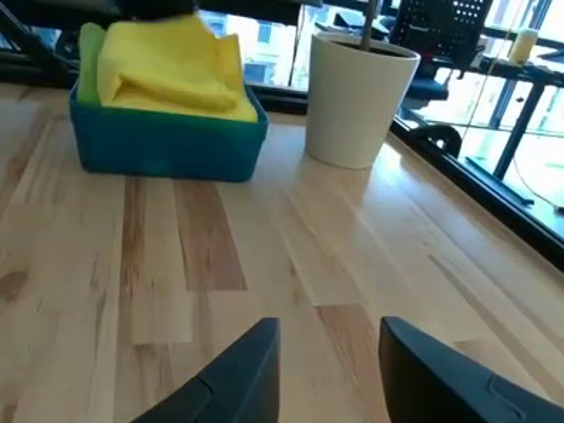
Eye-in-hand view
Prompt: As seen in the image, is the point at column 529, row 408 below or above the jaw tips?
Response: below

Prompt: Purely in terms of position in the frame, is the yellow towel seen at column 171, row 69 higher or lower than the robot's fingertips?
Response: higher

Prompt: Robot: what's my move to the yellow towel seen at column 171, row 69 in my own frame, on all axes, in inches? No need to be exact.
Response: left 5 inches; up 3 inches; forward 14 inches

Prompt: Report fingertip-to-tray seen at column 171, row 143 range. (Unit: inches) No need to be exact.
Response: 14 inches

